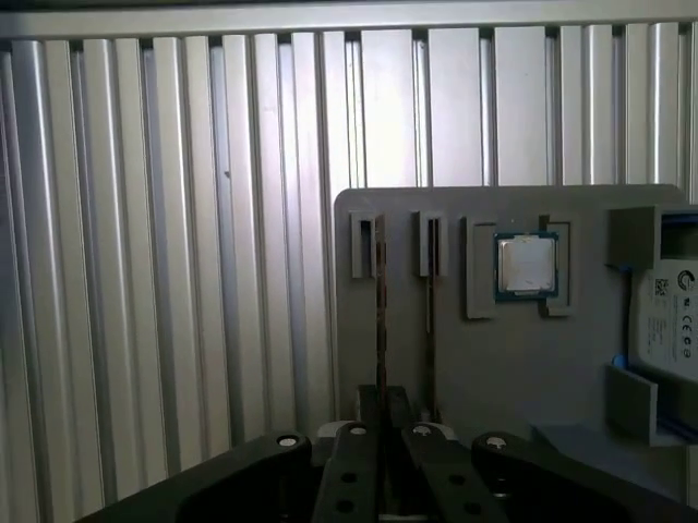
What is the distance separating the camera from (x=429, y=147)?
0.824 feet

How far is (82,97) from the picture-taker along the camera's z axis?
0.247 metres

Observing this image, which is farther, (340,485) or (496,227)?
(496,227)

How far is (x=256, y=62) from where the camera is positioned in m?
0.247

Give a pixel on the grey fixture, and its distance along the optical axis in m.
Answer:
(513, 371), 0.256 m

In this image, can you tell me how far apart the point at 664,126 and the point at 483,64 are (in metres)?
0.115

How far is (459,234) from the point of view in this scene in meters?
0.248

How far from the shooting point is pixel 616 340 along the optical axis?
0.256 m

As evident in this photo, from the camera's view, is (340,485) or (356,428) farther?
(356,428)

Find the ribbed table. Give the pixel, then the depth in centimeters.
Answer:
(164, 271), 25.3 centimeters

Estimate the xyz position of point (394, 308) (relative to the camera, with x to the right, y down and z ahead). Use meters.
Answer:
(0.026, 0.025, 0.251)

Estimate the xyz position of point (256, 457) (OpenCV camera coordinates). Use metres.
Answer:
(-0.021, 0.044, 0.098)

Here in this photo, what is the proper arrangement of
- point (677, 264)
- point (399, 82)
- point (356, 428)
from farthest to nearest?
point (399, 82) → point (677, 264) → point (356, 428)

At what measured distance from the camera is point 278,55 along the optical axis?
248 millimetres

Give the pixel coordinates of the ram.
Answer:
[378,294]

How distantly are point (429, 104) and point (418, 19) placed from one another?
0.049 metres

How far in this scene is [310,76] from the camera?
248 millimetres

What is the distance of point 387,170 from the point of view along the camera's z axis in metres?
0.252

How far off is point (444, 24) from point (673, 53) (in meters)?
0.137

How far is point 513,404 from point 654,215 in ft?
0.425
